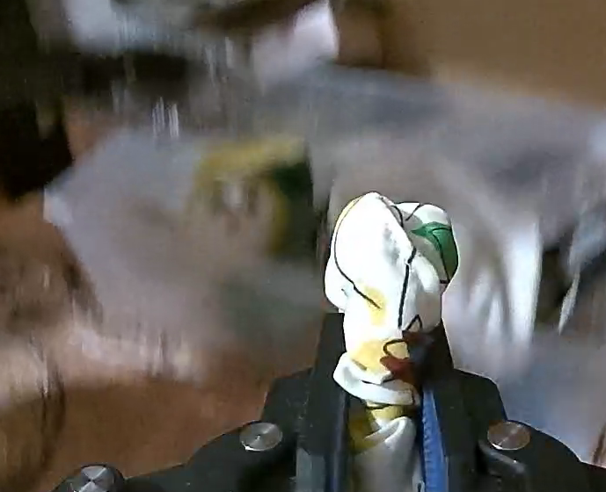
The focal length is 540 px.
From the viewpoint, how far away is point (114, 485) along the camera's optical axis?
7.4 centimetres

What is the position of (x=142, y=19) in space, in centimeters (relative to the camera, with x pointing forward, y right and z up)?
(34.8, -11.7, 15.5)

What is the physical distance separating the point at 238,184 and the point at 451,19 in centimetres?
21.9

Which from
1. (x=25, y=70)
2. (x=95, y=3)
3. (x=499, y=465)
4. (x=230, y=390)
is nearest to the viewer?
(x=499, y=465)

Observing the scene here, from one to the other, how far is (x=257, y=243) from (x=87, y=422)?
0.379ft

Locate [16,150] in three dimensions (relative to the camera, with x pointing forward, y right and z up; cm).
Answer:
(37.4, -22.3, 6.8)

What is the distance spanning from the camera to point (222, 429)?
221 mm

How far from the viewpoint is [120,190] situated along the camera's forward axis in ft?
0.892

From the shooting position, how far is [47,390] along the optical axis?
0.798 feet

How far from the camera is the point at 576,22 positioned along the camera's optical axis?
304 millimetres

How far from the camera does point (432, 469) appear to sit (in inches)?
3.05

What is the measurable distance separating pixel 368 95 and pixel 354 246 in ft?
0.751

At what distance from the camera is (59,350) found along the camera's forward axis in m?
0.264

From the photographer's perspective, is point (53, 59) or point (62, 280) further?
point (62, 280)

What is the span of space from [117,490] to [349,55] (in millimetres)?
336

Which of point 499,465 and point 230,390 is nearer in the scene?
point 499,465

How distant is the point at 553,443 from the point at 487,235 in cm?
11.6

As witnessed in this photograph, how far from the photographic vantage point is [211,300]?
22.2cm

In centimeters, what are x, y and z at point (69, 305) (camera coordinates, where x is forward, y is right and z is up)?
(28.9, -13.3, -3.5)

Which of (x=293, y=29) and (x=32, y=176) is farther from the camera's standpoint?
(x=32, y=176)

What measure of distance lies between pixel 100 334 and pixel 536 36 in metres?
0.330

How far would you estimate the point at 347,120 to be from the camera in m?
0.344

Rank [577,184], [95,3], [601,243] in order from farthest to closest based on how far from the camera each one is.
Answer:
[95,3] → [577,184] → [601,243]
